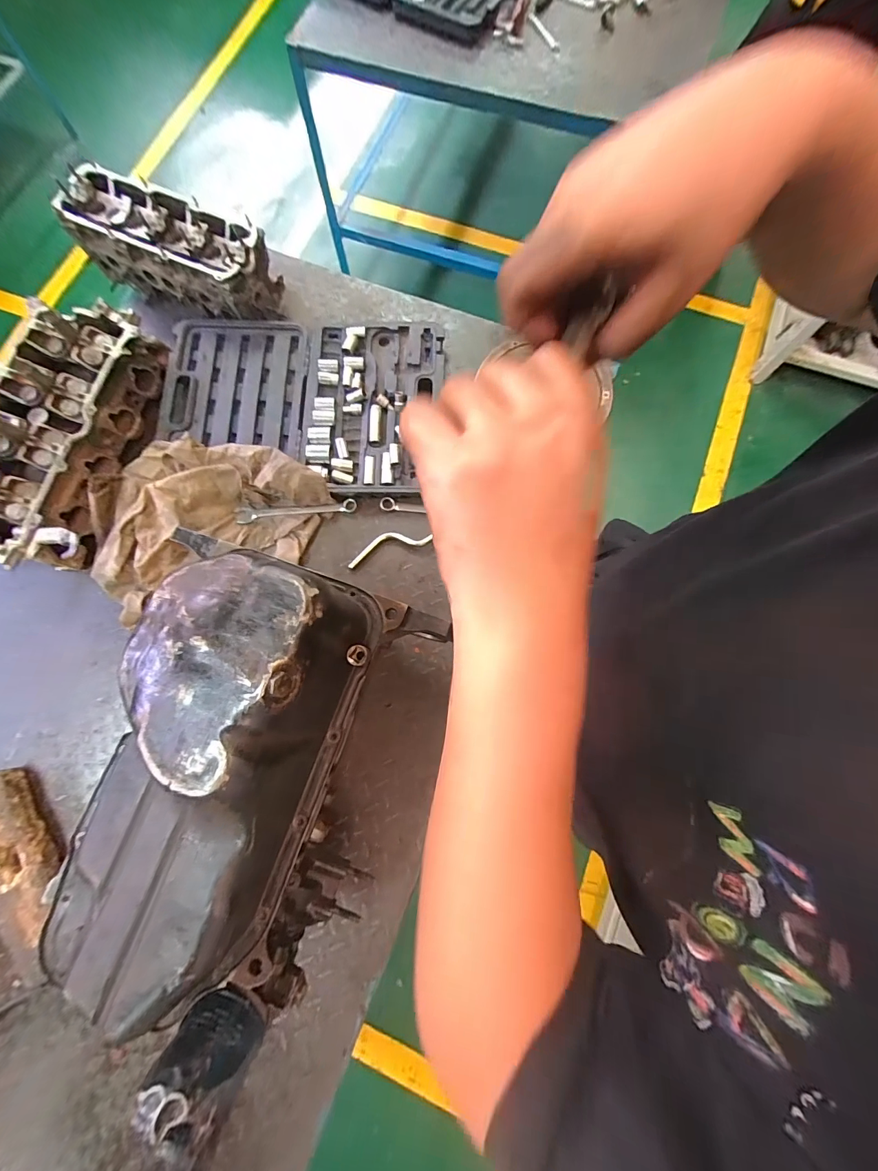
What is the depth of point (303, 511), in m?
0.783
